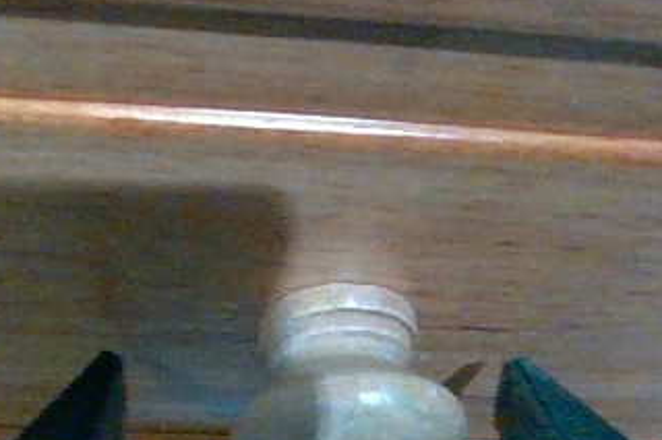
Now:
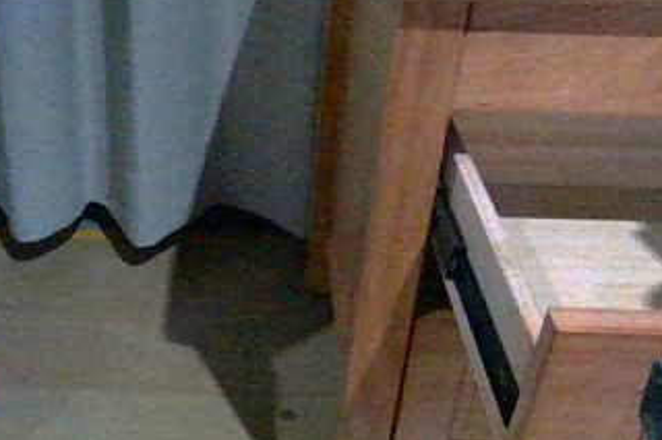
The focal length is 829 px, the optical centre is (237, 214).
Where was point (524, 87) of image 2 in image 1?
out of view
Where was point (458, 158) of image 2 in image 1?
out of view
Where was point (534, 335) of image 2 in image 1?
out of view
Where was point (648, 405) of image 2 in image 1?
on the gripper
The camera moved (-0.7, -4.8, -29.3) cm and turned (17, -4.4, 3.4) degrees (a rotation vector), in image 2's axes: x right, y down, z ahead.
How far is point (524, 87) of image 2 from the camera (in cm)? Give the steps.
Match in image 1: out of view, so can't triangulate
Estimated depth ≈ 44.8 cm
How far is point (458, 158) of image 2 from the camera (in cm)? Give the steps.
Match in image 1: out of view, so can't triangulate
Estimated depth ≈ 45.5 cm
